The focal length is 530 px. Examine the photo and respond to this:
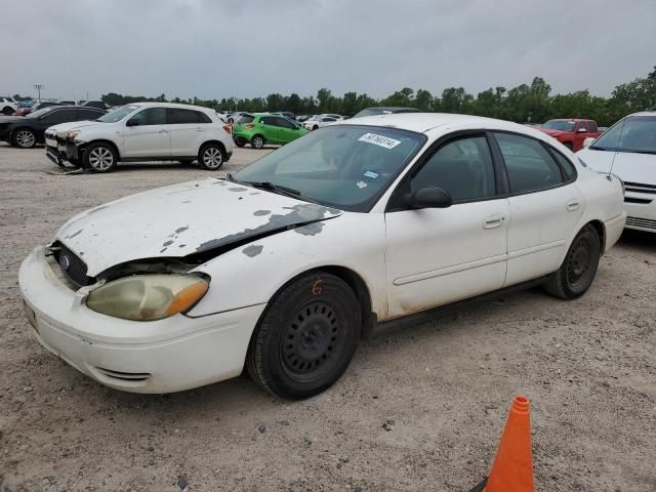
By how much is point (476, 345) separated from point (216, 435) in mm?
1923

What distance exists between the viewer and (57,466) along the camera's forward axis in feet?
7.65

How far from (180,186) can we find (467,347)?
2319 millimetres

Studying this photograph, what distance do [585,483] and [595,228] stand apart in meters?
2.80

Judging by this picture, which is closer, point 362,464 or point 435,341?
point 362,464

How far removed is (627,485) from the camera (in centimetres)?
240

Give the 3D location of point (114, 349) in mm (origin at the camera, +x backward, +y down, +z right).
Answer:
(-2338, 452, -938)

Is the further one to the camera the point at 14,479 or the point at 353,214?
the point at 353,214

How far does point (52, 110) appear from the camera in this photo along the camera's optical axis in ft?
53.7

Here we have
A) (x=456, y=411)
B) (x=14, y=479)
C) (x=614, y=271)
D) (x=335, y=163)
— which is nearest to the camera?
(x=14, y=479)

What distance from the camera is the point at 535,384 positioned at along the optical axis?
321 centimetres

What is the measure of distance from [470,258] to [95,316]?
230 cm

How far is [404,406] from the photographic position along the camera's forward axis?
2.92m

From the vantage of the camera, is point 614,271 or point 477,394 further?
point 614,271

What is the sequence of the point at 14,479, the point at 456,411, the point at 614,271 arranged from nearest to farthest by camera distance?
the point at 14,479
the point at 456,411
the point at 614,271

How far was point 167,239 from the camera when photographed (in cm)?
267

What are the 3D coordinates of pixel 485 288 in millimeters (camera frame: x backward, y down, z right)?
(-3723, 297, 1099)

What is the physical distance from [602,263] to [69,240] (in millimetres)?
5289

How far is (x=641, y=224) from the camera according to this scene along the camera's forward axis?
245 inches

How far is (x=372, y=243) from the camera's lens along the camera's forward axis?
3.00 m

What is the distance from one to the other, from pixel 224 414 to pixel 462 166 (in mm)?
2207

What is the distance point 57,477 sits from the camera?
2.28 meters

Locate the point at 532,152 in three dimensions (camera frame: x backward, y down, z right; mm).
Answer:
(-4195, -739, 1610)
